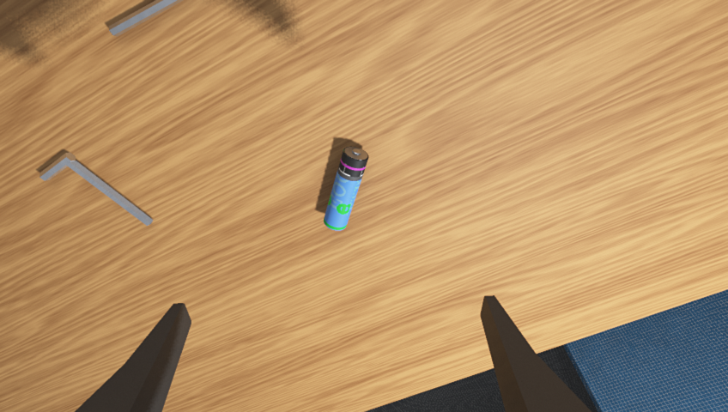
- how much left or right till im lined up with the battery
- 1 millimeter right.
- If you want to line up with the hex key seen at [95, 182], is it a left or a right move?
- Left.
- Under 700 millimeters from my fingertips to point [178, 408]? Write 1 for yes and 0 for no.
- 1
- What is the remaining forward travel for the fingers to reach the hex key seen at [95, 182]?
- Approx. 100 millimeters.
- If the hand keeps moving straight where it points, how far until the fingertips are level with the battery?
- Approx. 100 millimeters.
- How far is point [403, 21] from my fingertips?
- Approx. 134 millimeters.
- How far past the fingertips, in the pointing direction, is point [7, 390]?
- Approx. 100 millimeters.
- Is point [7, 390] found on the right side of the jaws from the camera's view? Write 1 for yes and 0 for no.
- 0
